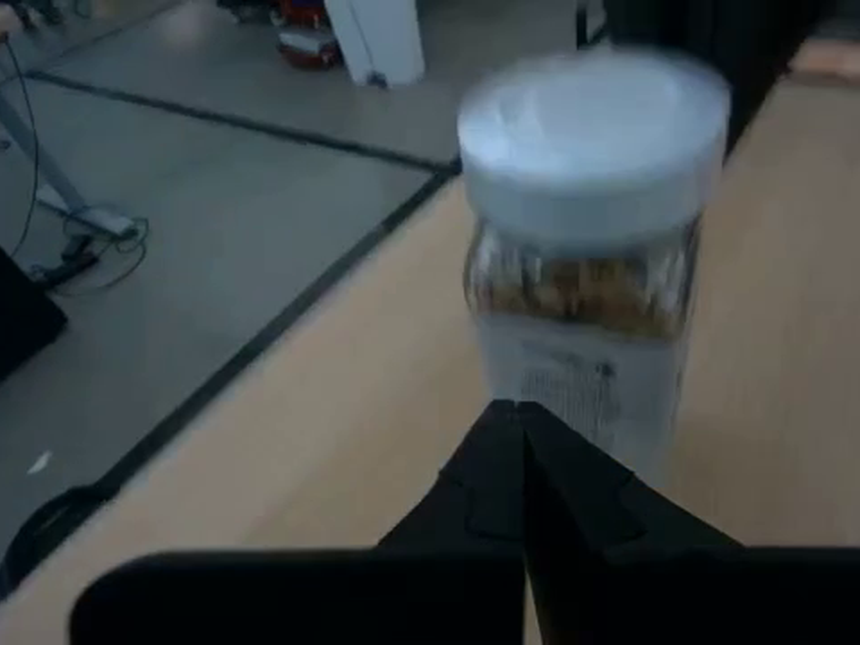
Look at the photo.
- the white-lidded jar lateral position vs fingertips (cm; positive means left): -0.8
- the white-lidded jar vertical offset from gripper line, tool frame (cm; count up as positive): 5.4
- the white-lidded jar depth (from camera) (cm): 8.5
